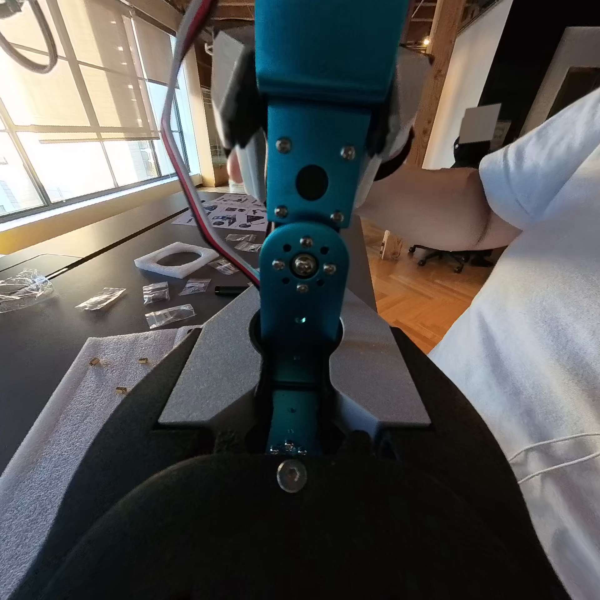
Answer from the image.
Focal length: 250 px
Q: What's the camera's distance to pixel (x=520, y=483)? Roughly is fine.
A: 18 centimetres
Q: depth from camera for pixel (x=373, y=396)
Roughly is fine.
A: 7 centimetres
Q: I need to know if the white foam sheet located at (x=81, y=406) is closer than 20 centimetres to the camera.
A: No
